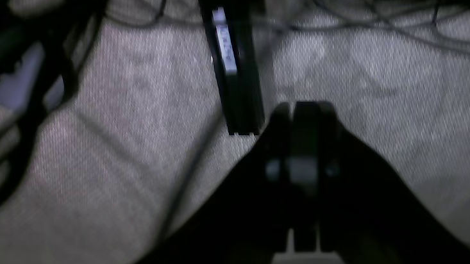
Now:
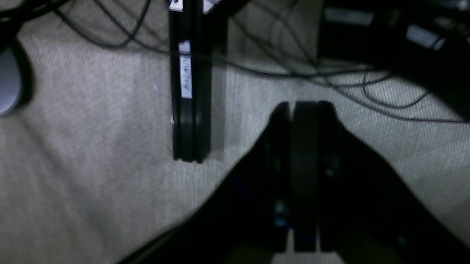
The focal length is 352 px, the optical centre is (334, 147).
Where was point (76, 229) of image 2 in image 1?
[152, 203]
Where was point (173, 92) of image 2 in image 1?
[215, 65]
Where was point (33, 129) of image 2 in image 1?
[87, 119]
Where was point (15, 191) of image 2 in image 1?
[88, 176]
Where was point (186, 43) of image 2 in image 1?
[219, 11]
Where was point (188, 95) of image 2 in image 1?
[233, 67]
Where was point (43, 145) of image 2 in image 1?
[101, 132]
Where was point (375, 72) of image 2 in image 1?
[447, 6]
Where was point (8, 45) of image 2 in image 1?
[36, 39]
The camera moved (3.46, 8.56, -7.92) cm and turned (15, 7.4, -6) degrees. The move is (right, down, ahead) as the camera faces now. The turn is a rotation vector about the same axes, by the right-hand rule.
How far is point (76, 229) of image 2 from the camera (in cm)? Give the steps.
Same point in image 1: (152, 203)
Lens distortion: small
Corrected for the turn = (152, 203) rotated by (-15, -7.4, 6) degrees = (61, 287)
Disparity in y = 287 - 229 = 58 px
Pixels from centre = 287 - 147 = 140 px
Depth = (focal length * move down - pixels from centre * move ahead) / disparity = (352 * 8.56 - 140 * (-7.92)) / 58 = (3013.12 - (-1108.8)) / 58 = 4121.92 / 58 = 71.1 cm
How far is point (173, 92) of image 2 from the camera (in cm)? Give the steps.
Same point in image 1: (215, 65)
Lens distortion: small
Corrected for the turn = (215, 65) rotated by (-15, -7.4, 6) degrees = (171, 142)
Disparity in y = 142 - 92 = 50 px
Pixels from centre = 142 - 147 = -5 px
Depth = (focal length * move down - pixels from centre * move ahead) / disparity = (352 * 8.56 - (-5) * (-7.92)) / 50 = (3013.12 - 39.6) / 50 = 2973.52 / 50 = 59.5 cm
